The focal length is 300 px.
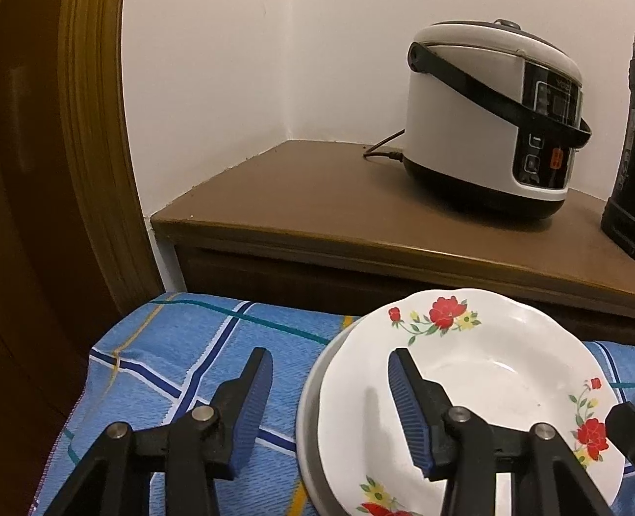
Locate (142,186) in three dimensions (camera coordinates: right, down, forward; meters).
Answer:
(-0.166, -0.070, 0.246)

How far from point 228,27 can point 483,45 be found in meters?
0.307

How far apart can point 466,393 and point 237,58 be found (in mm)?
454

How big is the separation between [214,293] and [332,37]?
1.660 ft

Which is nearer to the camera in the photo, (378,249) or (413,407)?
(413,407)

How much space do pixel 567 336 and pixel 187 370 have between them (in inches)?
9.78

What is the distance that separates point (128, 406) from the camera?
0.457ft

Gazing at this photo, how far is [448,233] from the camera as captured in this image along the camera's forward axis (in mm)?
240

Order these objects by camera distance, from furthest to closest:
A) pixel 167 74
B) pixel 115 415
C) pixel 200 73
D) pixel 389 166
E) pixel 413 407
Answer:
pixel 389 166, pixel 200 73, pixel 167 74, pixel 115 415, pixel 413 407

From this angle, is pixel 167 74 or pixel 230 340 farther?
pixel 167 74

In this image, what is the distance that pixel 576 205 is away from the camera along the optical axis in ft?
1.189

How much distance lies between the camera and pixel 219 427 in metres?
0.071

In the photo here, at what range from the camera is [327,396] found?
0.124 m

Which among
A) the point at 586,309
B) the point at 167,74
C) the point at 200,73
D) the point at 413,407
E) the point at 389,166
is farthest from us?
the point at 389,166

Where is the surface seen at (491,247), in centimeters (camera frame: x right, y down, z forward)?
(14.5, -1.1, 22.3)

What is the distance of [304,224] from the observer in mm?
248

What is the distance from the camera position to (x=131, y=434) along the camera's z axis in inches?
2.44

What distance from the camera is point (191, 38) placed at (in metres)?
0.246

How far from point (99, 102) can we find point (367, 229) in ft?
0.808

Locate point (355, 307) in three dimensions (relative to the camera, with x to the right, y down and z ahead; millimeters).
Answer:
(33, 43, 255)

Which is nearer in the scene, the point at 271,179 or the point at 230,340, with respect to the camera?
the point at 230,340

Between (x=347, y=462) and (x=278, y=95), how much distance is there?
22.05 inches

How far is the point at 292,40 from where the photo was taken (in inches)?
18.88
